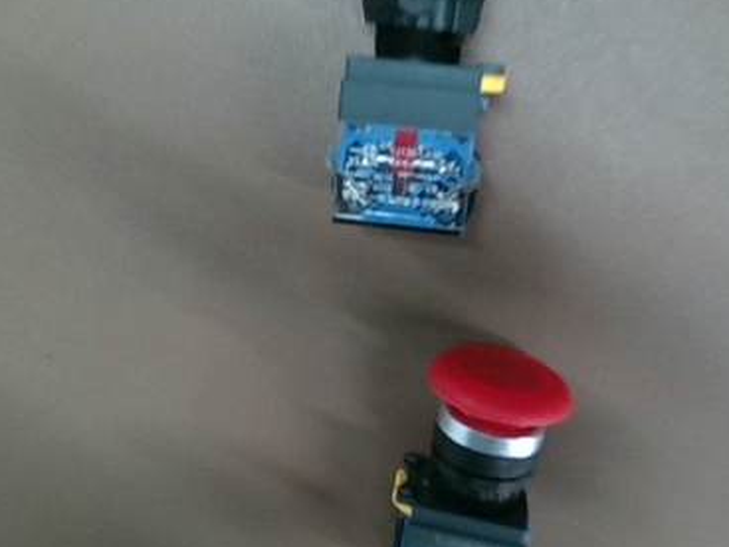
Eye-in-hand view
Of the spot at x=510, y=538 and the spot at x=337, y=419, the spot at x=510, y=538 is higher.
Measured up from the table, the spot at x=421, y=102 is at 3 cm.
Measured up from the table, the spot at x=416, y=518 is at 3 cm.
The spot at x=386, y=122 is 3 cm above the table.
